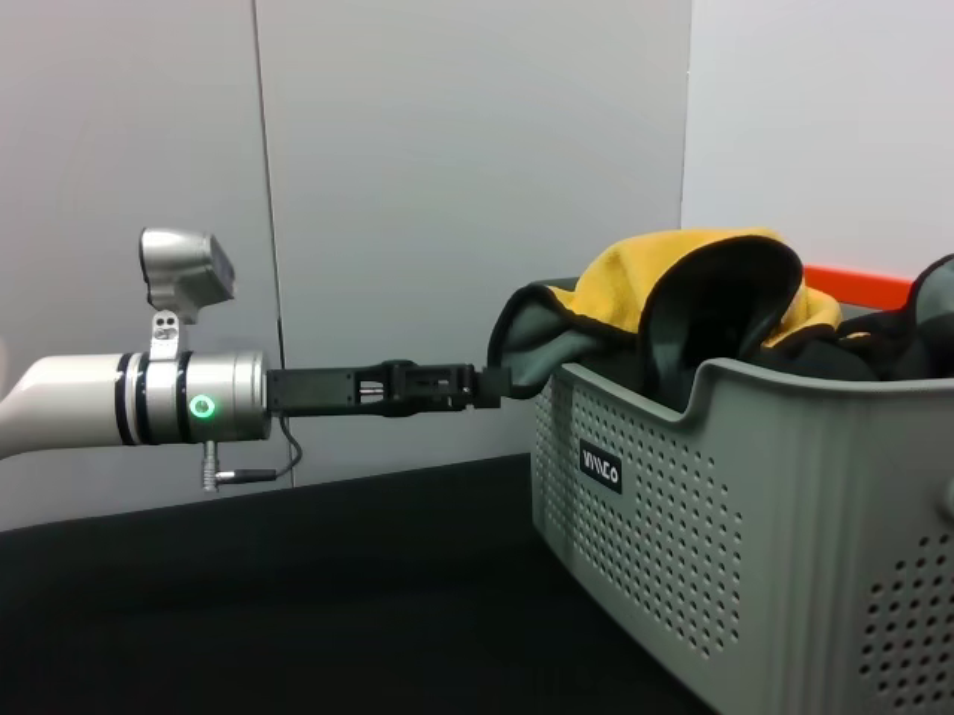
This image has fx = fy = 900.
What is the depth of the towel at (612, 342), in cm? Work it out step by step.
True span: about 18.6 cm
Opposite edges: (510, 393), (794, 255)
Span in the image = sqrt((794 - 510)^2 + (393 - 255)^2) = 316 px
Depth = focal length * true span / span in the image = 900 * 18.6 / 316 = 53.0 cm
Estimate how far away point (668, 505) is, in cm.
47.3
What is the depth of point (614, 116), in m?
0.830
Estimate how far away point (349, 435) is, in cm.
81.6
